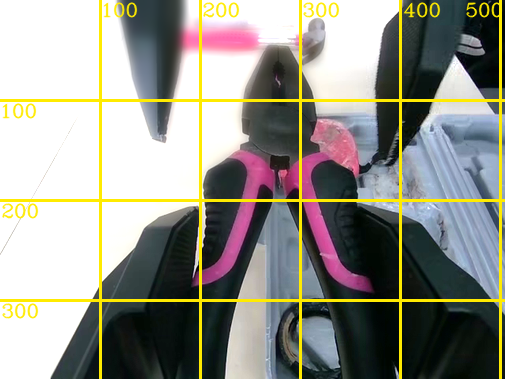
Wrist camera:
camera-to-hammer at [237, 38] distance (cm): 36.1
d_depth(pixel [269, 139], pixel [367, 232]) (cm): 3.3
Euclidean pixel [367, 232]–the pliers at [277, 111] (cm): 6.9
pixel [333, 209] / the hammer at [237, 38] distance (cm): 33.4
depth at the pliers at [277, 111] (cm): 13.0
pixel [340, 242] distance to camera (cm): 7.9
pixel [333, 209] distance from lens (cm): 8.5
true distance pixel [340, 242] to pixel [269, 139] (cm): 5.0
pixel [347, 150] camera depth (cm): 23.1
